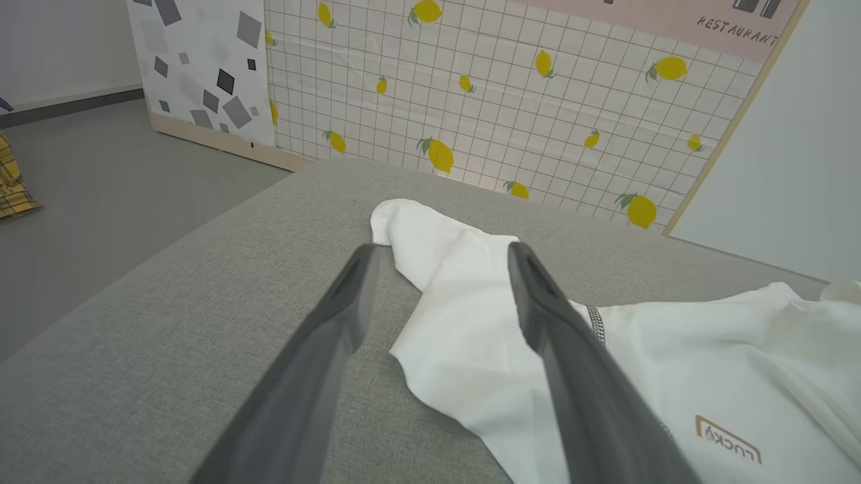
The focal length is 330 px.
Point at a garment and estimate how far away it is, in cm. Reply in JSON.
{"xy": [705, 349], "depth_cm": 24.6}
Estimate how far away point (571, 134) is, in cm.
86.4
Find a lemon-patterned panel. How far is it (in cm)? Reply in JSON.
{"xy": [504, 87], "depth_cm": 84.7}
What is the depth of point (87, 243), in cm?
73.5
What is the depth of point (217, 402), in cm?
18.0
